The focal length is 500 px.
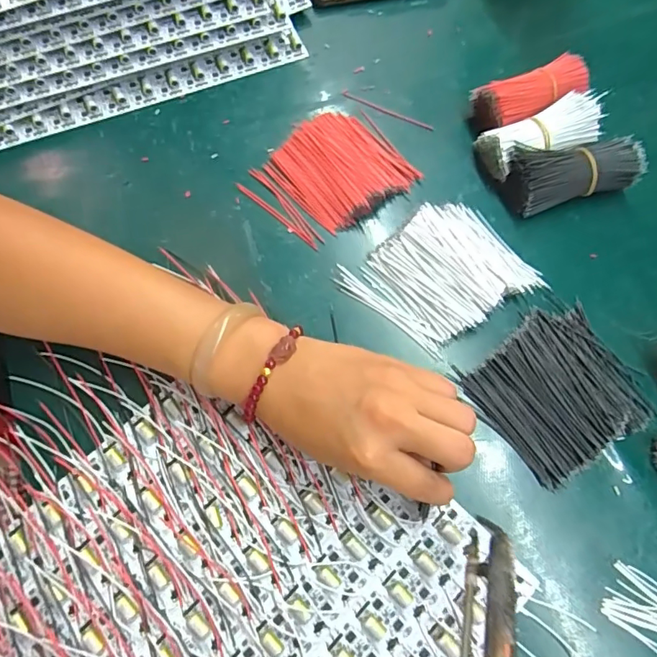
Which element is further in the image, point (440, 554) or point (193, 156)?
point (193, 156)

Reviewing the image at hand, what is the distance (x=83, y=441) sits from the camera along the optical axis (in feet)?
1.031

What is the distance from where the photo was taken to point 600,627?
282mm

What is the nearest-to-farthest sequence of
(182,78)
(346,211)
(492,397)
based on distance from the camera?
(492,397)
(346,211)
(182,78)

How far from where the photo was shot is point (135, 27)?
0.397 meters

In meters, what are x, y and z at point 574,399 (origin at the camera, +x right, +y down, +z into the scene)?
(0.155, 0.045, 0.314)

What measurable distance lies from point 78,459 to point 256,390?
126 mm

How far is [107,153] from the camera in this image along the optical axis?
0.397m

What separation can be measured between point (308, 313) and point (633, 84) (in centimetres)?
34.4

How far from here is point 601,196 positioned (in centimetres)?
37.8

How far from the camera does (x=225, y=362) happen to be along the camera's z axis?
11.07 inches

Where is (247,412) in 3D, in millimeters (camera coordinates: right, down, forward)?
(-46, 48, 283)

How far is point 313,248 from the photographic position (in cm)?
36.7

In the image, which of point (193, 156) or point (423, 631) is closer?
point (423, 631)

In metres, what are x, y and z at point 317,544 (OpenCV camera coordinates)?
(-0.006, 0.129, 0.295)

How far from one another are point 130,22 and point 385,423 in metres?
0.377

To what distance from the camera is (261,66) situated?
0.432 m

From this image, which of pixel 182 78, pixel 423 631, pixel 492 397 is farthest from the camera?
pixel 182 78

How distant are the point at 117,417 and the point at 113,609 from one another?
0.108 metres

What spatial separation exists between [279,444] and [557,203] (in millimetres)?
266

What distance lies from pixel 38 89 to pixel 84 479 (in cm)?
30.7

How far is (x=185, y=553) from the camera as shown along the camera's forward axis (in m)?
0.292
